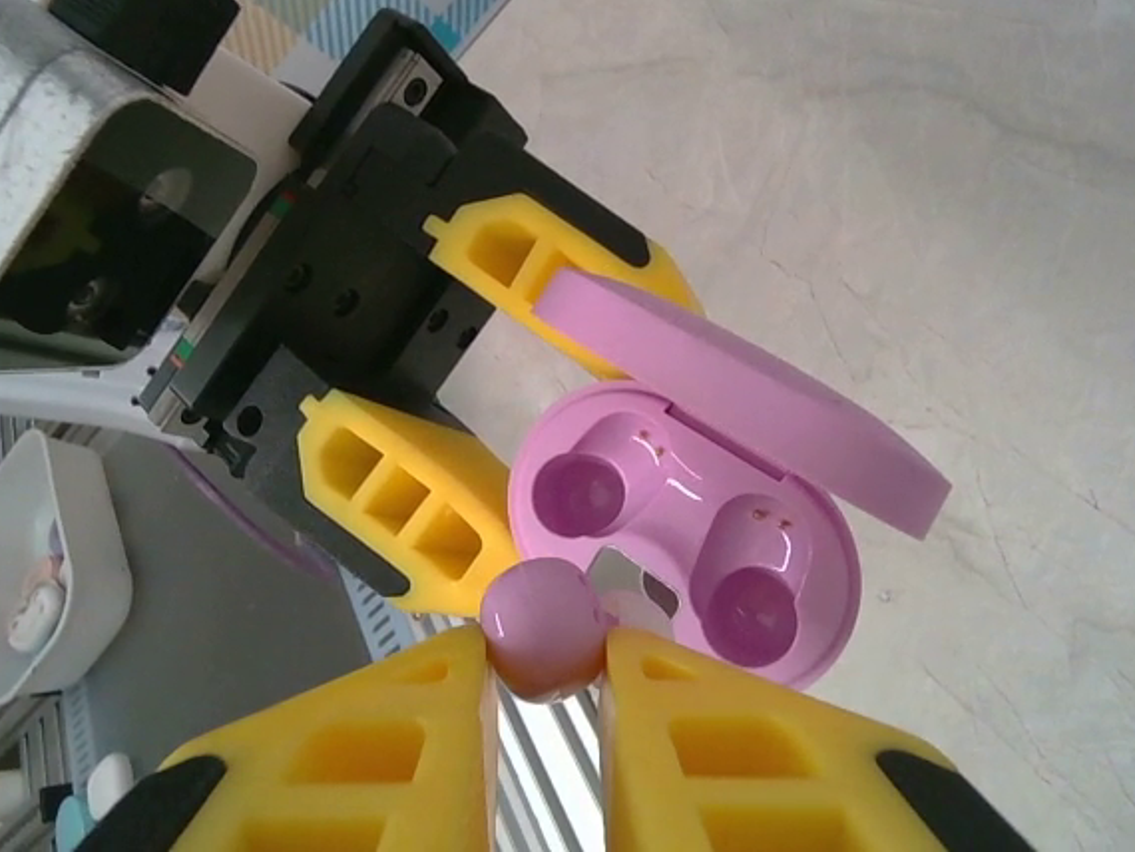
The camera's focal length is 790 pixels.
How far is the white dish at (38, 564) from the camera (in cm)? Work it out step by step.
Real size ~ 25.0 cm
Edge pixels: (31, 430), (63, 687)
Size in pixels = sqrt((63 - 31)**2 + (687 - 430)**2) = 259 px
Distance = focal length * real size / size in pixels = 790 * 25.0 / 259 = 76.3 cm
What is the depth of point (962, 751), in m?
0.328
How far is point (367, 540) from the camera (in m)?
0.139
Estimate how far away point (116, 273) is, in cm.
10.6
